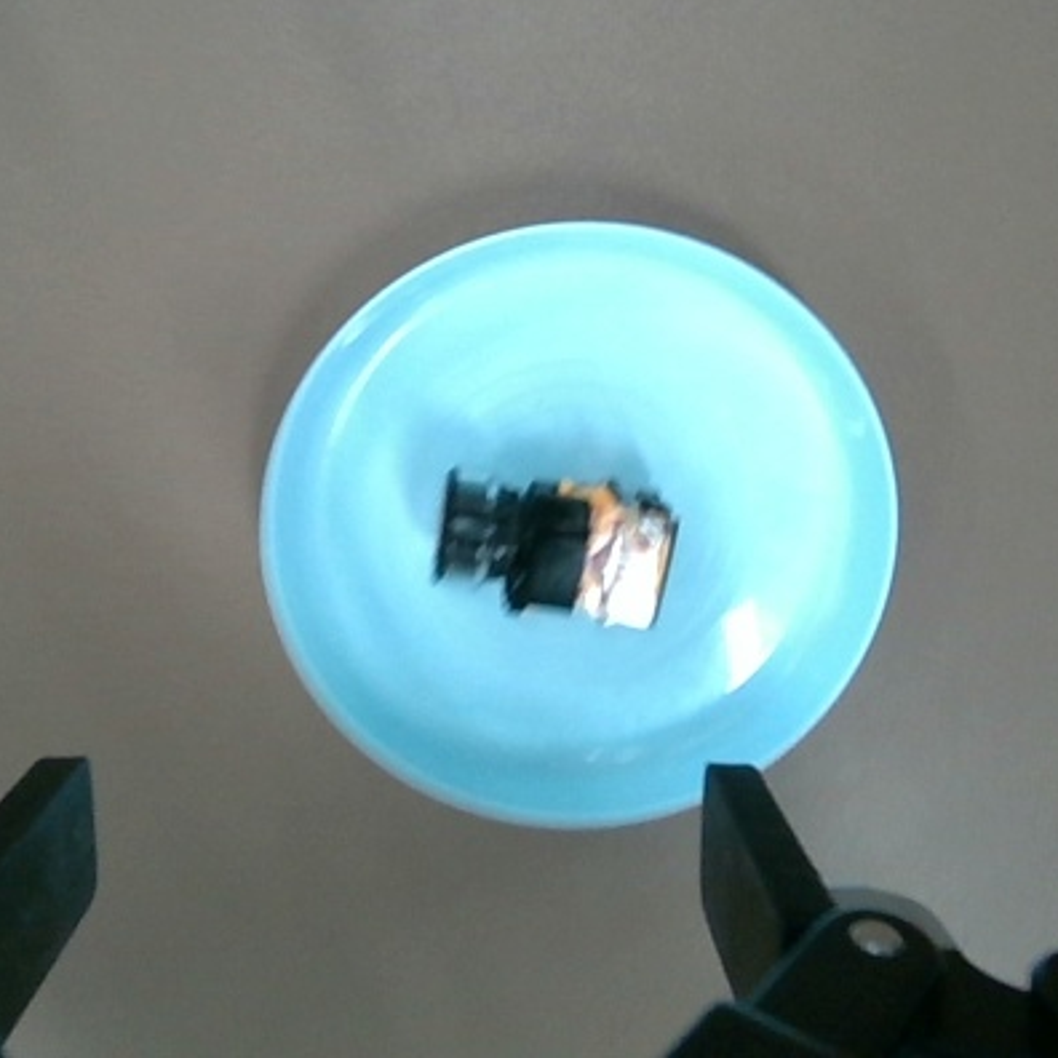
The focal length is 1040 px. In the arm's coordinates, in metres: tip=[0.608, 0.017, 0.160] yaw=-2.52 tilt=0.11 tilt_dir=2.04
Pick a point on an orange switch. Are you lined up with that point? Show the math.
Orange switch: at (562, 549)
Spot straight below the gripper: (435, 548)
Offset right in the picture ~ 0.037 m
Offset up in the picture ~ 0.000 m
Picture right, in the arm's axes = (cos(yaw), sin(yaw)) = (cos(-2.52), sin(-2.52)) = (-0.813, -0.582)
Picture up, in the arm's axes = (-sin(yaw), cos(yaw)) = (0.582, -0.813)
Move = offset right * picture right + offset up * picture up = 0.037 * (-0.813, -0.582) + 0.000 * (0.582, -0.813) = (-0.030, -0.022) m
New position = tip + move = (0.608, 0.017) + (-0.030, -0.022) = (0.578, -0.005) m
Distance to move = sqrt((-0.030)**2 + (-0.022)**2) = 0.037 m
Lined up (within 0.02 m)? 0.037 >= 0.02, so no
